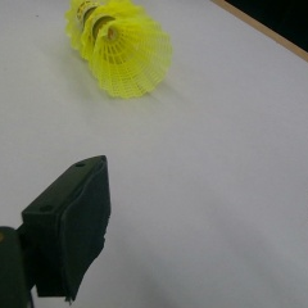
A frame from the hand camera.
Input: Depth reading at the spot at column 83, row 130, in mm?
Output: 204
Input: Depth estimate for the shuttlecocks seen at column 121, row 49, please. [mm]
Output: 245
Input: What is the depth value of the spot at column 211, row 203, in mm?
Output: 181
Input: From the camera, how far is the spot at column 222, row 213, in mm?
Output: 177
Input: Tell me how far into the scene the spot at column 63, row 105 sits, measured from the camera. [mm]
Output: 217
